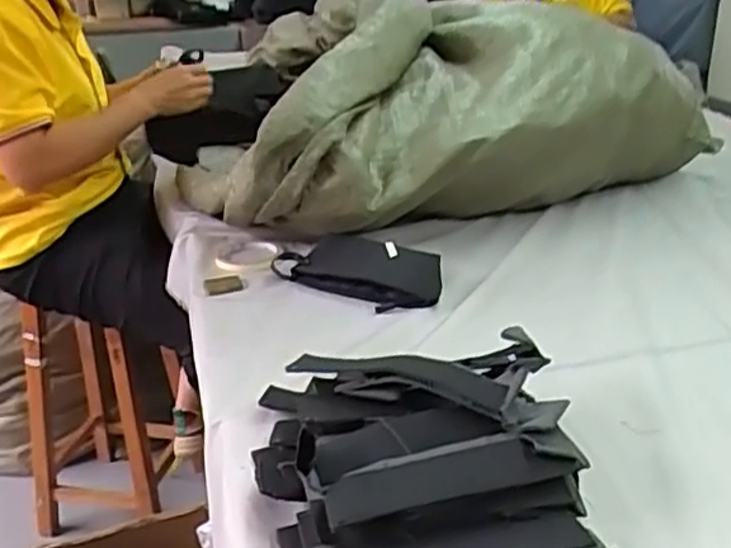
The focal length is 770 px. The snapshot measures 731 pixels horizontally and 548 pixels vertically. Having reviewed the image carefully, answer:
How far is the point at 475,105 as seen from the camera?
1138 mm

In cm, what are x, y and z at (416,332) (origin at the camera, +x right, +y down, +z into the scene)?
(5.7, 6.6, 85.8)

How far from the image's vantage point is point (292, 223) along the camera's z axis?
3.626ft

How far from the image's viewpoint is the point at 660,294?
1.014 metres

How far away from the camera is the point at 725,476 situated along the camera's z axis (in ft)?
2.010

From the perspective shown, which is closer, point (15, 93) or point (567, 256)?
point (567, 256)

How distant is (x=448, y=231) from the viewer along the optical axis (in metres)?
1.179

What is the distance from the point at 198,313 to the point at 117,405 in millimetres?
964

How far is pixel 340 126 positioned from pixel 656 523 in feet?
2.155

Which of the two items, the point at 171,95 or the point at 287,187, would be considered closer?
the point at 287,187

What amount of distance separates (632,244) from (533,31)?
401mm

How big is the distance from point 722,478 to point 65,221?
1.082 m

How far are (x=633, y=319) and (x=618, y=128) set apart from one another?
0.389 m

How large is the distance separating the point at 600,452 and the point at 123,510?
1204 millimetres

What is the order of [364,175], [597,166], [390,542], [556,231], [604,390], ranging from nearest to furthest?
[390,542] < [604,390] < [364,175] < [556,231] < [597,166]

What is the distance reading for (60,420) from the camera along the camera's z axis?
6.036 ft

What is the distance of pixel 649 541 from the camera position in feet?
1.791

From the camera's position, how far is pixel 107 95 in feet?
4.609

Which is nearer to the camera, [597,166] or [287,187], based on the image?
[287,187]

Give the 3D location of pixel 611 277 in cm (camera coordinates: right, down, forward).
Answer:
(32.9, 0.4, 103.1)

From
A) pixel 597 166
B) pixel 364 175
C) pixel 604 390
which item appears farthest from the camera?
pixel 597 166

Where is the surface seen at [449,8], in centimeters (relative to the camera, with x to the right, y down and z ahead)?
(18.1, -57.1, 165.0)

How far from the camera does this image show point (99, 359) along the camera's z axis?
1689 mm
